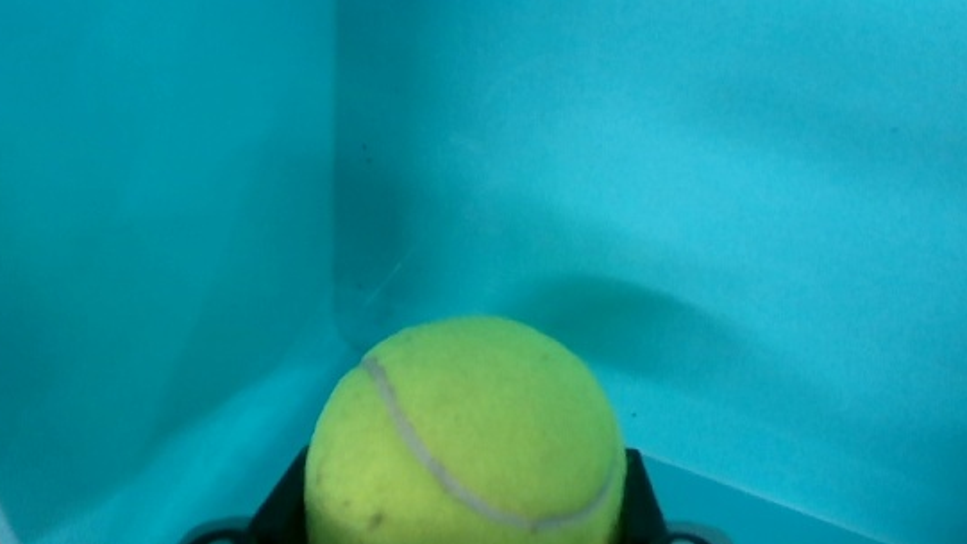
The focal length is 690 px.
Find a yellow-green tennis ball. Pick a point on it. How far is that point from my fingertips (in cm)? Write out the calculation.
Where the fingertips would meet: pixel (475, 482), depth ≈ 16.4 cm
Yellow-green tennis ball: pixel (467, 459), depth ≈ 11.2 cm
Ahead = object depth - fingertip depth = 11.2 - 16.4 = -5.2 cm
Right of the fingertips ≈ 0.2 cm
Down from the fingertips ≈ -2.3 cm
Distance = sqrt(ahead^2 + right^2 + down^2) = sqrt((-5.2)^2 + 0.2^2 + (-2.3)^2) = 5.7 cm
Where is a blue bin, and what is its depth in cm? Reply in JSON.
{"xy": [685, 85], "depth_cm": 14.6}
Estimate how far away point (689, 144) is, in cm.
15.2
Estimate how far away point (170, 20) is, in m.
0.11
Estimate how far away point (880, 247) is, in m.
0.15
